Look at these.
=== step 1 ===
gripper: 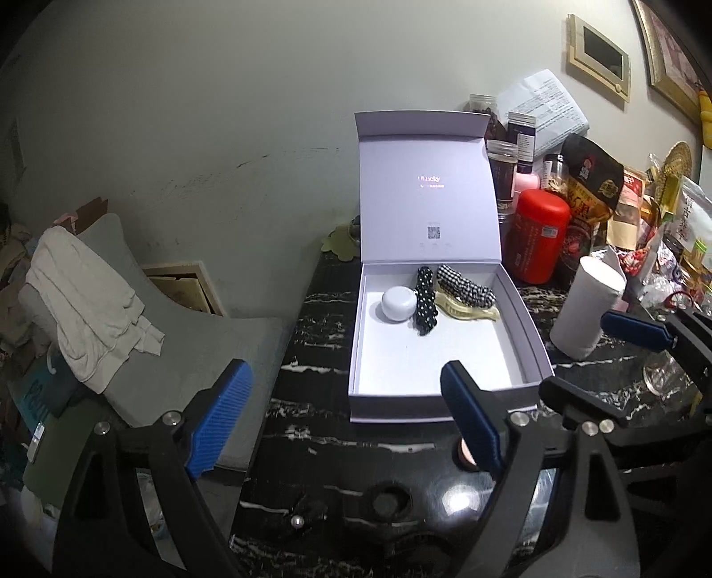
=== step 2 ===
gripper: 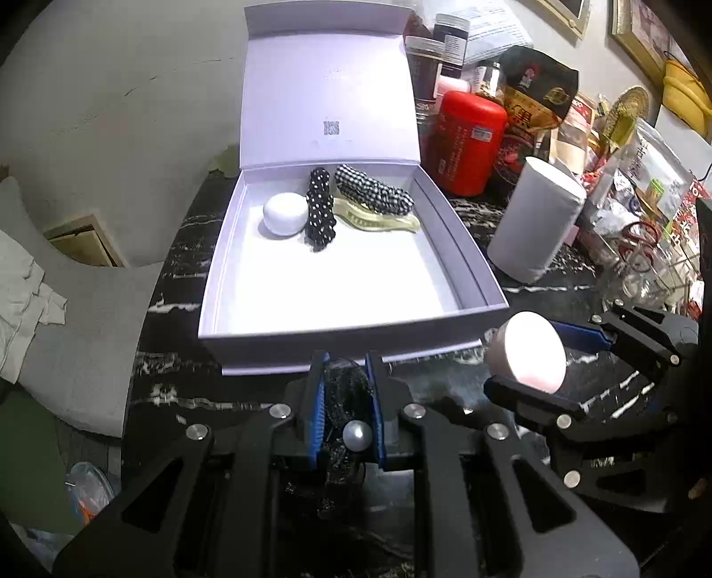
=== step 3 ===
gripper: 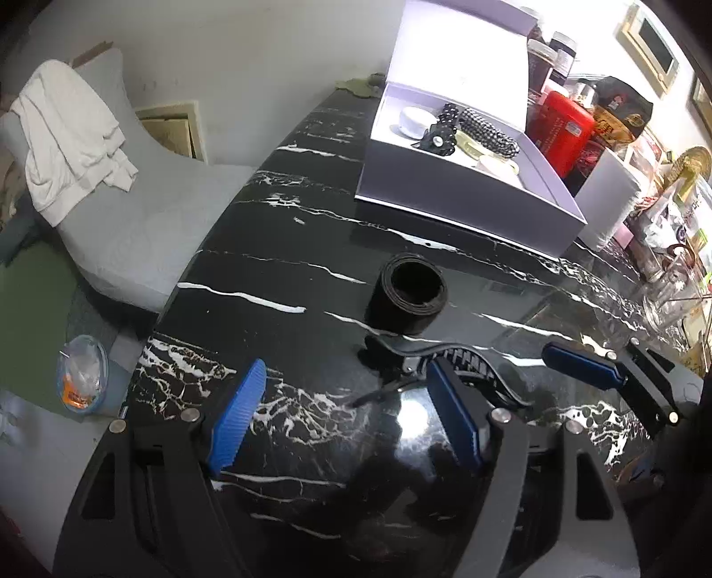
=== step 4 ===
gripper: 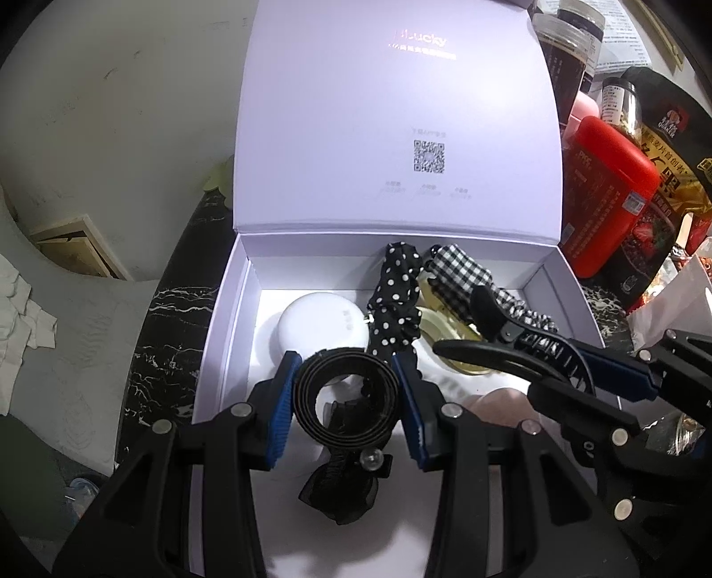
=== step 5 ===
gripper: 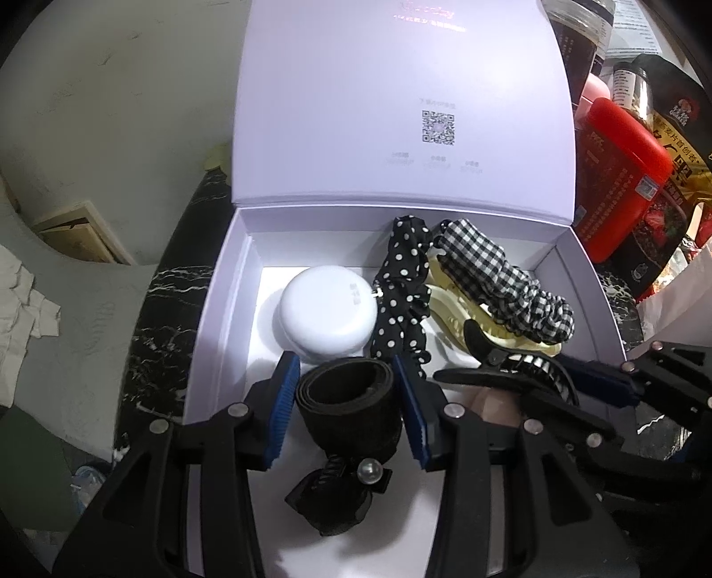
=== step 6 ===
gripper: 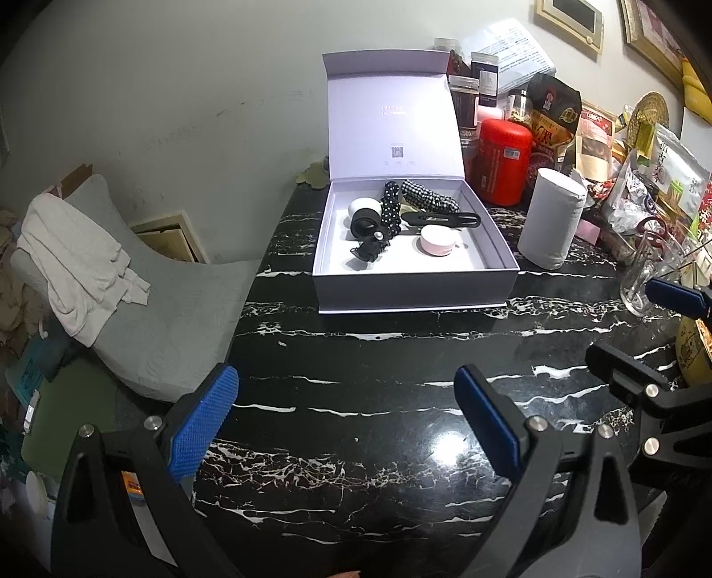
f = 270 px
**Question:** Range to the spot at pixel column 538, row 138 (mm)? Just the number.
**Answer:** 355

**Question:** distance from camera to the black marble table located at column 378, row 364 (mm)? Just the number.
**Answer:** 258

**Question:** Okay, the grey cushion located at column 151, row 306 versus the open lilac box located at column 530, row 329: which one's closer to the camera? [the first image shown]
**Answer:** open lilac box

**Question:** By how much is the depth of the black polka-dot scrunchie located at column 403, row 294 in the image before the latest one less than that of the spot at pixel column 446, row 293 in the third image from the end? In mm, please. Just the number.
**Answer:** 21

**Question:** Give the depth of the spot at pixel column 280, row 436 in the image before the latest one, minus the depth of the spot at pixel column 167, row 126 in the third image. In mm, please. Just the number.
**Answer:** -539

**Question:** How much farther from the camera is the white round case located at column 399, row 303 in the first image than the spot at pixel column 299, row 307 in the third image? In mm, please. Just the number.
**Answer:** 203

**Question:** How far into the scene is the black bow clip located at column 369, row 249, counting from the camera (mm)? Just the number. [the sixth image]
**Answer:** 332

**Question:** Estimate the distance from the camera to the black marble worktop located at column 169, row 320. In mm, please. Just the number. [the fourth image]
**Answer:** 175

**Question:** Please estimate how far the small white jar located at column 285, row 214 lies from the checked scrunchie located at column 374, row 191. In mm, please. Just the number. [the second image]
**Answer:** 96

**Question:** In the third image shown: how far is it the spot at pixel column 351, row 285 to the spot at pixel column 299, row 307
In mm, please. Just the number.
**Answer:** 37

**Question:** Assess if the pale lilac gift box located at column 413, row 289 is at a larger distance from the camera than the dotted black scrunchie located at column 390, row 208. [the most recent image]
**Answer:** no

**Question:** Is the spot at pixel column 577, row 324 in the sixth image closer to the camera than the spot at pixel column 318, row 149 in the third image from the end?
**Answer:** no

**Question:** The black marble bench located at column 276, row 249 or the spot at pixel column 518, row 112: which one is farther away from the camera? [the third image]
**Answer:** spot at pixel column 518, row 112

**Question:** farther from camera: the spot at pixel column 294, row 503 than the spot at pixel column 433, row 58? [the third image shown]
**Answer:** no

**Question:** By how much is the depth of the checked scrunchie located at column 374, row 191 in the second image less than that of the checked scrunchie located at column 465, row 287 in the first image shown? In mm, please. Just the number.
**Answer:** 77

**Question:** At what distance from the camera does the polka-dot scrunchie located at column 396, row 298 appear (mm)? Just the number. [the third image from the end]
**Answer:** 140

